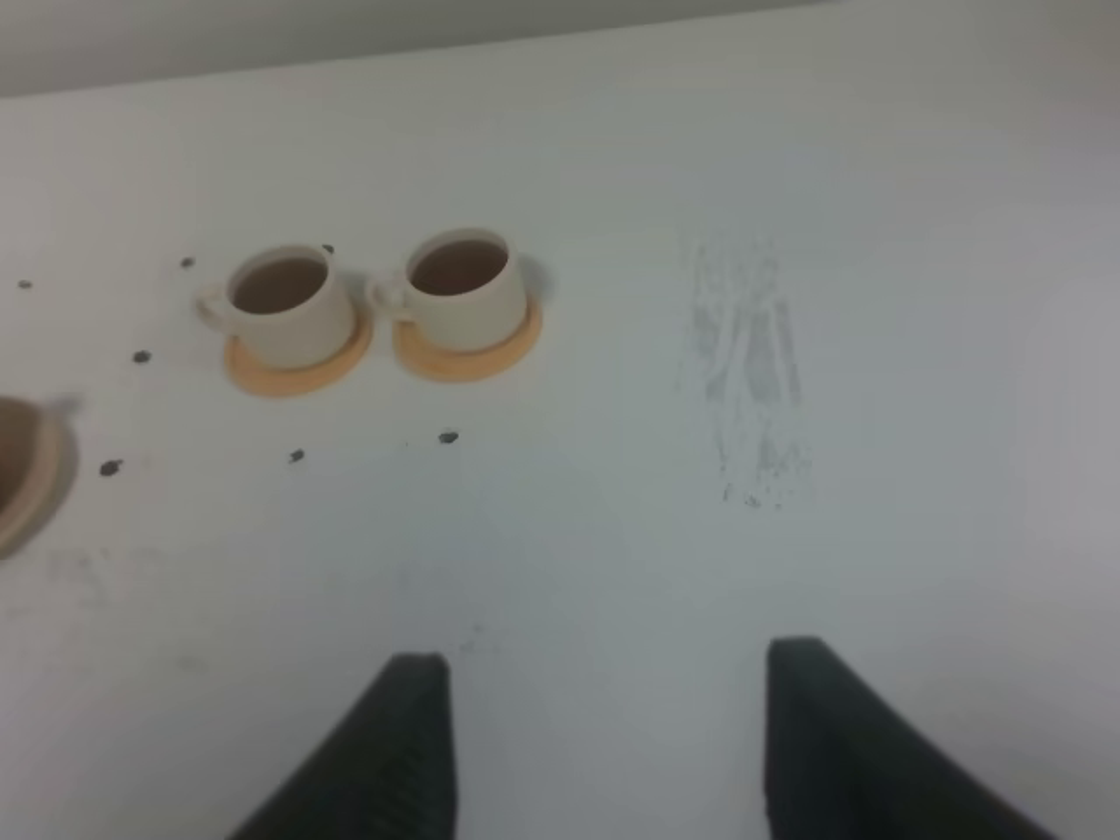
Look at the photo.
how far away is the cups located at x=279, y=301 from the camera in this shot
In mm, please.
The cups located at x=279, y=301 sits about 519 millimetres away.

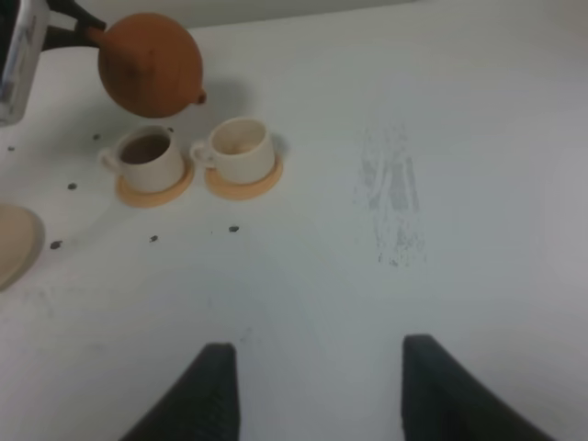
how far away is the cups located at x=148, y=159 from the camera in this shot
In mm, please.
The cups located at x=148, y=159 sits about 520 millimetres away.

